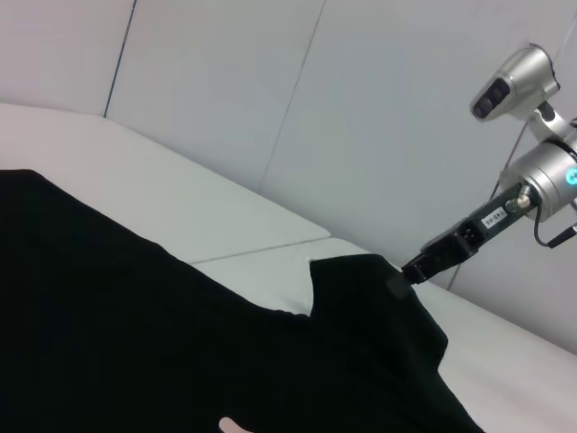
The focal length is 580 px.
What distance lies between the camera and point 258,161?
3.341ft

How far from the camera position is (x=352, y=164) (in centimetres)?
94.3

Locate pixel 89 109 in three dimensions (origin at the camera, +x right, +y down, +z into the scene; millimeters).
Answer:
(-373, -201, 1092)

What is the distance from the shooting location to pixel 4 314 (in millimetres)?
408

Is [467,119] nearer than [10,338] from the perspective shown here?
No

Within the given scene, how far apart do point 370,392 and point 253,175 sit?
0.60m

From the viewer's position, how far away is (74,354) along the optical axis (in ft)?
1.29

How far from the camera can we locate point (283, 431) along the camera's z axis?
39.4 centimetres

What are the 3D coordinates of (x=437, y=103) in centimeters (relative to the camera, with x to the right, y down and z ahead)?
(22.0, -16.8, 87.3)

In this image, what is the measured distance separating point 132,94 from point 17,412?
0.88 m

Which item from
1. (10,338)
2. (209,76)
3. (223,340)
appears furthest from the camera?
(209,76)

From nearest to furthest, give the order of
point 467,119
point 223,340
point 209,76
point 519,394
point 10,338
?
point 10,338 < point 223,340 < point 519,394 < point 467,119 < point 209,76

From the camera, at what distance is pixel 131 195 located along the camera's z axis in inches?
29.96

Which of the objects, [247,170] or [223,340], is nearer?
[223,340]

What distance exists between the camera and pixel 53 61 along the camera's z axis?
0.99 meters

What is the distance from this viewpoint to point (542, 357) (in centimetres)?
74.1

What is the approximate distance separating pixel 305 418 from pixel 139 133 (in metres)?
0.82

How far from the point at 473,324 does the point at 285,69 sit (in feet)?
1.66

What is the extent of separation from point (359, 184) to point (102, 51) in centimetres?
53.1

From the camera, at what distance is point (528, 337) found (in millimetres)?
800

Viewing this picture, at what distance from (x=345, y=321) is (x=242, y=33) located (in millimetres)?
626

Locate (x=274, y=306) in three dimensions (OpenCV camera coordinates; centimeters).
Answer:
(-1.4, 9.2, 59.4)
